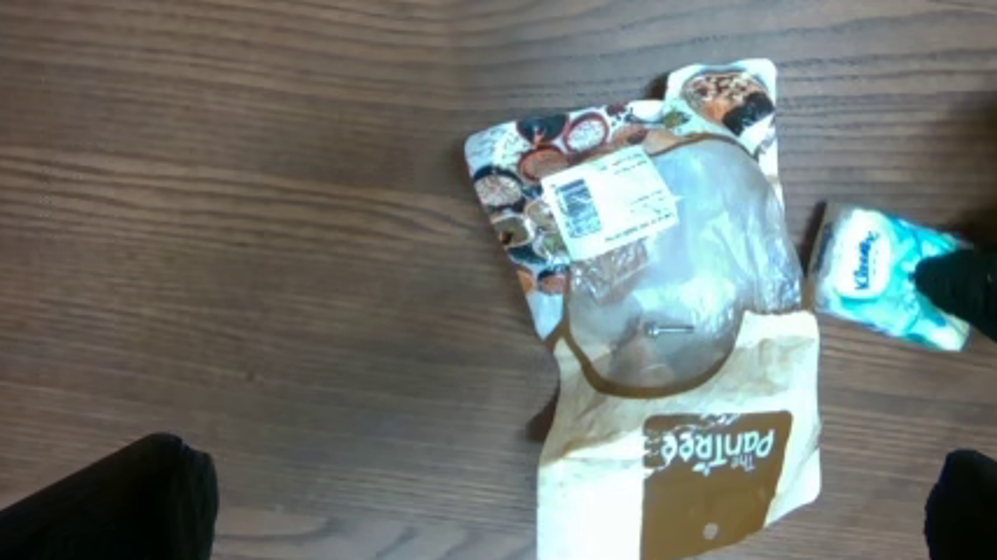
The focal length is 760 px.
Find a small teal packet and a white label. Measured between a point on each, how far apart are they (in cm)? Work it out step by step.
Small teal packet: pixel (876, 246), depth ≈ 33.3 cm
White label: pixel (612, 201), depth ≈ 31.7 cm
Difference in the image plane ≈ 11.9 cm
Depth difference = 33.3 − 31.7 = 1.6 cm
Straight-line distance = √(difference in the image plane² + depth difference²) = √(11.9² + 1.6²) = 12.0 cm
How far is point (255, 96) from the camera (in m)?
0.356
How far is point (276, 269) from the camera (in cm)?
36.1
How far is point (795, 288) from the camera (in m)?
0.345
